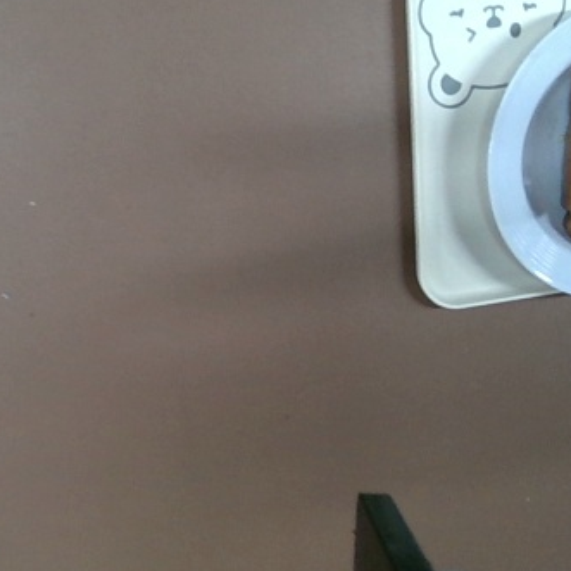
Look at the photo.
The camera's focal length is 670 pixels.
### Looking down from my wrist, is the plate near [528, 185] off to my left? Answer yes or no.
No.

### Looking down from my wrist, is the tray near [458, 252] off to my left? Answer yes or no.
No.

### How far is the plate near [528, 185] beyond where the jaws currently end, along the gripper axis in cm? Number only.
35.4

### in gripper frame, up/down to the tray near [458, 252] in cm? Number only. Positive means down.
-5.1

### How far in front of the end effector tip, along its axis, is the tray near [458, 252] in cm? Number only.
36.7

